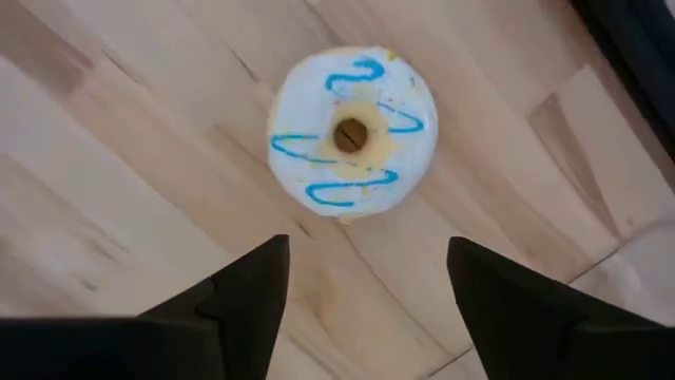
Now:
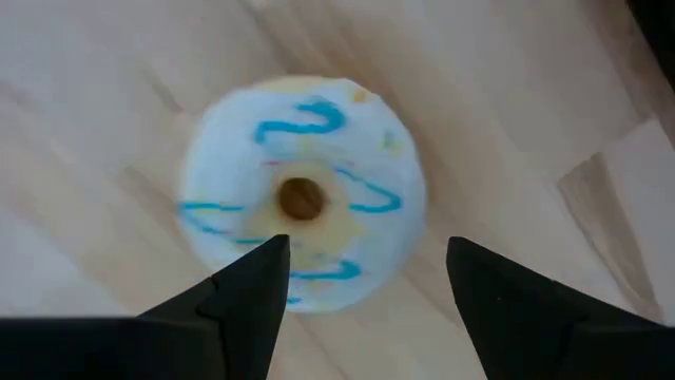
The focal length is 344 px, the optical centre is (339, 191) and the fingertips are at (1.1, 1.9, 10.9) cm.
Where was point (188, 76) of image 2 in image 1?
[263, 54]
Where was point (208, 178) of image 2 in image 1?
[293, 117]
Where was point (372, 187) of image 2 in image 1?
[404, 114]
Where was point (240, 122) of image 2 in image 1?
[316, 76]
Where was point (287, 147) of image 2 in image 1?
[346, 91]
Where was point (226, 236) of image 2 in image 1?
[305, 159]
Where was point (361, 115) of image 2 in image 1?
[394, 67]
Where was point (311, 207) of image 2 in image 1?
[355, 146]
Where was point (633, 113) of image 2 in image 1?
[572, 63]
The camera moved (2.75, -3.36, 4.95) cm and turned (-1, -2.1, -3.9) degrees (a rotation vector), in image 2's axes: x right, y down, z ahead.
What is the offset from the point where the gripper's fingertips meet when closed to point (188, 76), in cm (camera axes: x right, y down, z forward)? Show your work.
In image 1: (263, 54)
Lens distortion: small
Without the rotation = (263, 54) rotated by (1, 2.1, 3.9) degrees = (285, 44)
Parallax in x = 285 - 188 = 97 px
Pixels from centre = 285 - 339 = -54 px
Depth = (focal length × move right - pixels from centre × move ahead) / parallax = (344 × 2.75 - (-54) × 4.95) / 97 = (946 - (-267.3)) / 97 = 1213.3 / 97 = 12.5 cm
Right of the camera = (x - centre x) × depth / focal length = (188 - 339) × 12.5 / 344 = -5.5 cm
Down from the camera = (y - centre y) × depth / focal length = (76 - 191) × 12.5 / 344 = -4.2 cm
Offset = (right, down, depth) - fingertips = (-5.5, -4.2, 12.5) - (1.1, 1.9, 10.9) = (-6.6, -6.1, 1.6) cm
Would closing now pinch that exact spot? no
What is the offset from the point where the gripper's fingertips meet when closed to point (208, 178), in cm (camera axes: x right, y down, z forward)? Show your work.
In image 1: (293, 117)
Lens distortion: small
Without the rotation = (293, 117) rotated by (1, 2.1, 3.9) degrees = (311, 108)
Parallax in x = 311 - 208 = 103 px
Pixels from centre = 311 - 339 = -28 px
Depth = (focal length × move right - pixels from centre × move ahead) / parallax = (344 × 2.75 - (-28) × 4.95) / 103 = (946 - (-138.6)) / 103 = 1084.6 / 103 = 10.5 cm
Right of the camera = (x - centre x) × depth / focal length = (208 - 339) × 10.5 / 344 = -4.0 cm
Down from the camera = (y - centre y) × depth / focal length = (178 - 191) × 10.5 / 344 = -0.4 cm
Offset = (right, down, depth) - fingertips = (-4.0, -0.4, 10.5) - (1.1, 1.9, 10.9) = (-5.1, -2.3, -0.4) cm
Would closing now pinch that exact spot? no
